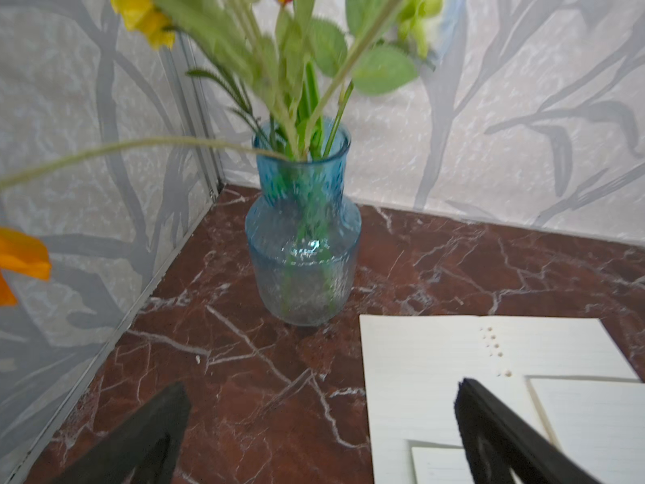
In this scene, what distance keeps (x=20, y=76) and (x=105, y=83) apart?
0.08 m

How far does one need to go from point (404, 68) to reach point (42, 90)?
328 millimetres

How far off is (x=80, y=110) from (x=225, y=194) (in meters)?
0.22

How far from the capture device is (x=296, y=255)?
248mm

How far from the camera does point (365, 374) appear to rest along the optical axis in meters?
0.29

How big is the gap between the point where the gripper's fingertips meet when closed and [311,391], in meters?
0.21

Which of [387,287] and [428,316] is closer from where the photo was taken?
[428,316]

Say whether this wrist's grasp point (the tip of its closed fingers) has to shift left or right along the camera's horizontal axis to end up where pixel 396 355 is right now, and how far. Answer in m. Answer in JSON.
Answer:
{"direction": "right", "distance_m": 0.083}

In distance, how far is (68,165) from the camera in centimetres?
28.1

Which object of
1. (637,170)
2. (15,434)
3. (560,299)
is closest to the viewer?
(15,434)

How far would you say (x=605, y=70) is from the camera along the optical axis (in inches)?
12.89

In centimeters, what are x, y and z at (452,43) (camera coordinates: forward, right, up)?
(33.7, 16.2, 23.2)

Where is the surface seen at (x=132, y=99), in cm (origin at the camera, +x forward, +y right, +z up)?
(34.2, -24.2, 16.9)

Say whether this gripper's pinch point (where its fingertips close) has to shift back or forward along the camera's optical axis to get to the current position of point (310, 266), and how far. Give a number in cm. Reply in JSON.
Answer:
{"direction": "forward", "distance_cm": 15.6}

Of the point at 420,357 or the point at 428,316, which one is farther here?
the point at 428,316

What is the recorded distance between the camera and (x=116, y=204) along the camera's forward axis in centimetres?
34.2

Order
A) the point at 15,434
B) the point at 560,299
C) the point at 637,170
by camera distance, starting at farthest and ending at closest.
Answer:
the point at 637,170
the point at 560,299
the point at 15,434

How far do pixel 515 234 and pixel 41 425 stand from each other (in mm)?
654

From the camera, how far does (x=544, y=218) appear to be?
0.47 metres

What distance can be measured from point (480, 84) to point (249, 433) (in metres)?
0.47

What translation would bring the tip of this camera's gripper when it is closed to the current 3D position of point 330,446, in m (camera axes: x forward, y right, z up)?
(0.153, 0.008, -0.125)

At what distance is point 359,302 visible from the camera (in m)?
0.35

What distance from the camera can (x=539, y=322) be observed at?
1.094 feet

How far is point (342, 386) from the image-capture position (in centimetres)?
28.2

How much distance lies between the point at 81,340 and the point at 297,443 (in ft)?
0.91

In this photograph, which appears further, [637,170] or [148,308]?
[637,170]

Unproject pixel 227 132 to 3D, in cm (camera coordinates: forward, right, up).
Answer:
(47.2, -16.6, 17.9)
